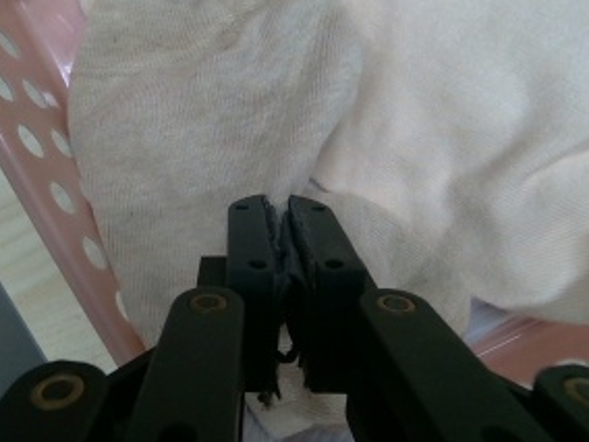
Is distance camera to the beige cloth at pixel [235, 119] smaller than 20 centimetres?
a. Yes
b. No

a.

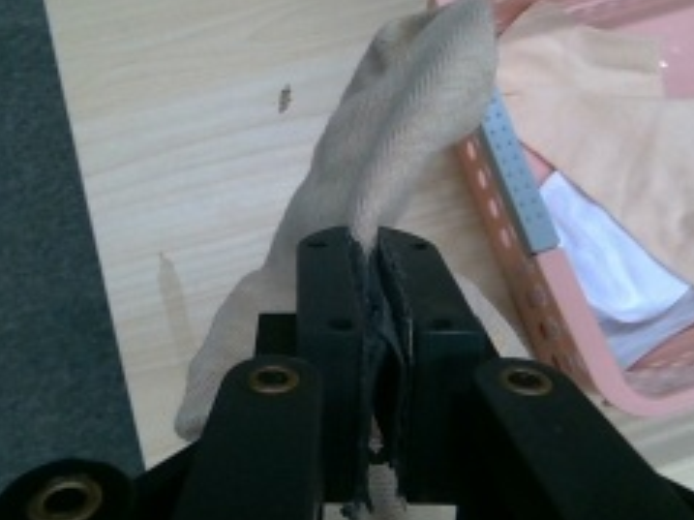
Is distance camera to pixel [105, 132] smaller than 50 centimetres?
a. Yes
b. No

a.

